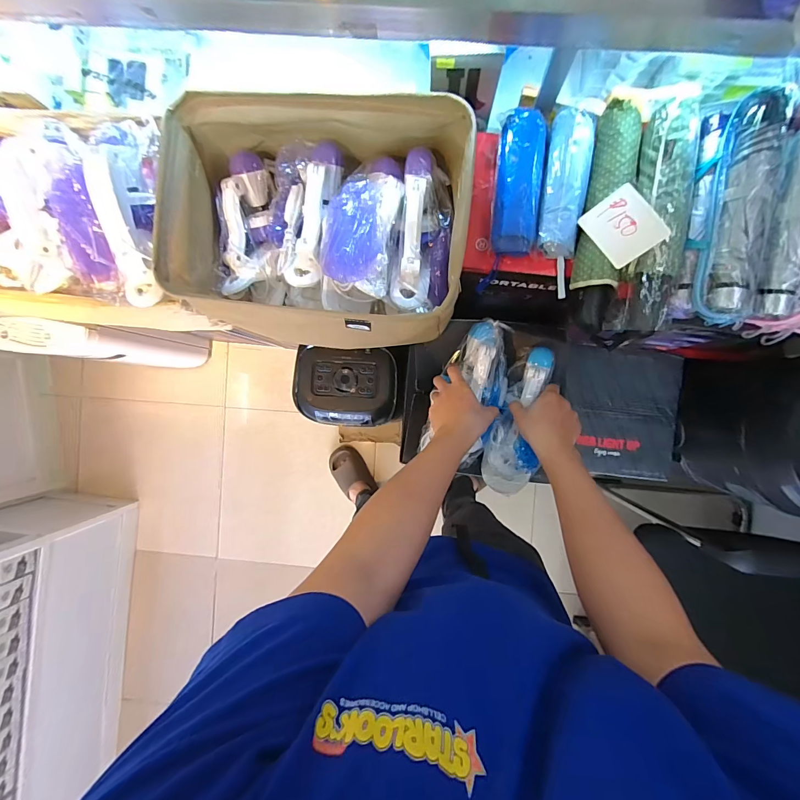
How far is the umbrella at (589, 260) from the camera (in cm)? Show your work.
Endpoints: (624, 99), (586, 331)
Real size ≈ 30.2 cm
Size in the image = √((624 - 586)² + (331 - 99)²) = 235 px
Focal length ≈ 370 px
Distance from the camera = focal length · real size / size in the image = 370 · 30.2 / 235 = 47.5 cm
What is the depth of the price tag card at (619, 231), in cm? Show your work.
Endpoints: (602, 200), (646, 252)
Real size ≈ 8.4 cm
Size in the image = √((646 - 602)² + (252 - 200)²) = 68 px
Distance from the camera = focal length · real size / size in the image = 370 · 8.4 / 68 = 45.7 cm
